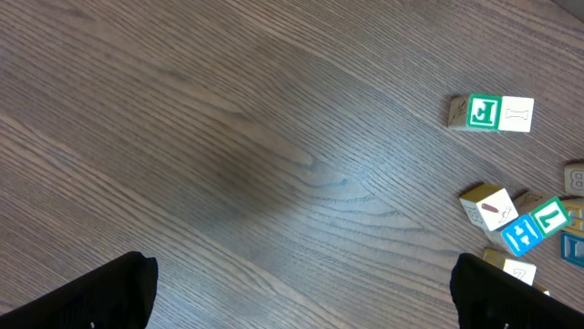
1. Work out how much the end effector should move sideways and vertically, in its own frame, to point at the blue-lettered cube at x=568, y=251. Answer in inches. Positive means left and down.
(-10.8, 5.2)
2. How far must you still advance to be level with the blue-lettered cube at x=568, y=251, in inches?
6.0
